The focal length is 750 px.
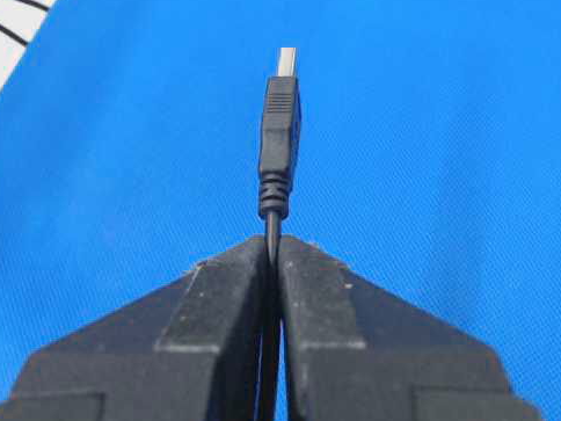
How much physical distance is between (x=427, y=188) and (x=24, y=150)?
14.1 centimetres

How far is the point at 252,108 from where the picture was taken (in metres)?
0.273

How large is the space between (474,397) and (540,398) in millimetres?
157

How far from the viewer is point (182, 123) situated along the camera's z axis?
0.270 meters

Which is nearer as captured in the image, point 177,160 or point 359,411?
point 359,411

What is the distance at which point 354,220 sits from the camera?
0.248 metres

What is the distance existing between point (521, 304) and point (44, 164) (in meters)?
0.166

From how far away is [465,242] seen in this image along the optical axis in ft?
0.795

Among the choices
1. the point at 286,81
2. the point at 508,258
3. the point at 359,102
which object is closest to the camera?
the point at 286,81

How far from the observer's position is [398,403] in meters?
0.072

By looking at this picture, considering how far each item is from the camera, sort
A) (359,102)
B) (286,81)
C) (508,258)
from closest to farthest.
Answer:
(286,81), (508,258), (359,102)

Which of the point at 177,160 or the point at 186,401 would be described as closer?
the point at 186,401

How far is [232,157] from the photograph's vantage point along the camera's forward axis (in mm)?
262

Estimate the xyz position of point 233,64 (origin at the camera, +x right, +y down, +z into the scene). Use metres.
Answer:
(-0.018, -0.055, 0.284)

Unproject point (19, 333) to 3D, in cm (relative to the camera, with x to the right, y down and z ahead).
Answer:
(-8.0, 3.8, 23.0)

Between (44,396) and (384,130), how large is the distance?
20.8cm

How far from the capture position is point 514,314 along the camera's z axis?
229mm

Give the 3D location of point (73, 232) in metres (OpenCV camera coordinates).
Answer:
(-0.068, 0.007, 0.249)

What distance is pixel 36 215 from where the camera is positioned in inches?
9.95

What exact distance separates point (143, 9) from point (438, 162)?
0.133 metres

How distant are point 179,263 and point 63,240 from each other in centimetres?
4.0

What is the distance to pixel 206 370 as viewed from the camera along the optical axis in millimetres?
76
